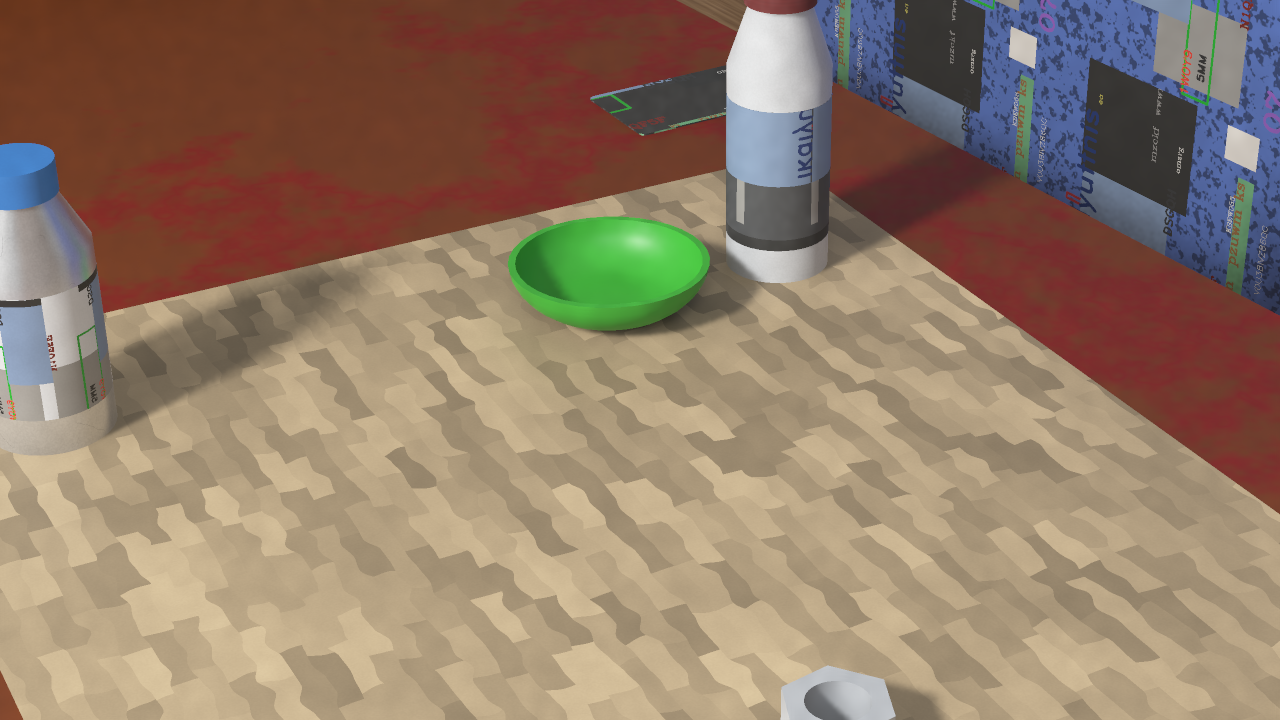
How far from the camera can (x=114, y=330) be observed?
978 millimetres

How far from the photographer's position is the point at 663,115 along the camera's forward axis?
1.162m

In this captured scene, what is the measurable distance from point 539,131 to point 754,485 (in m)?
0.334

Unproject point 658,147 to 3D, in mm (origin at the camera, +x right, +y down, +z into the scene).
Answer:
(9, -101, 1131)

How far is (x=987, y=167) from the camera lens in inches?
43.55

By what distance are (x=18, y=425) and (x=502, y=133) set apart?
13.23 inches

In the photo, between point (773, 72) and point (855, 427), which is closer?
point (855, 427)

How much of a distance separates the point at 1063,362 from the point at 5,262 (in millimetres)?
406

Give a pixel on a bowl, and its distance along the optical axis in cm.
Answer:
(609,271), 100.8 cm

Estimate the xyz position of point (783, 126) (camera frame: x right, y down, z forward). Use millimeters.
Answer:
(58, -95, 972)

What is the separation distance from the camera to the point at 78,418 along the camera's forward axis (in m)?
0.891

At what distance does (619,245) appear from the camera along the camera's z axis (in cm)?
101.4

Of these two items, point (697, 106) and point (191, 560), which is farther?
point (697, 106)

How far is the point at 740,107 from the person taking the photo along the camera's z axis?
0.976m

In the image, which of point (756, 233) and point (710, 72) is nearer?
point (756, 233)

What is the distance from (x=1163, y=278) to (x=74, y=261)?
449 mm

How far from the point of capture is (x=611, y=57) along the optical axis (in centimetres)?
123.1

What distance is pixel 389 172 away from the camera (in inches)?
43.73
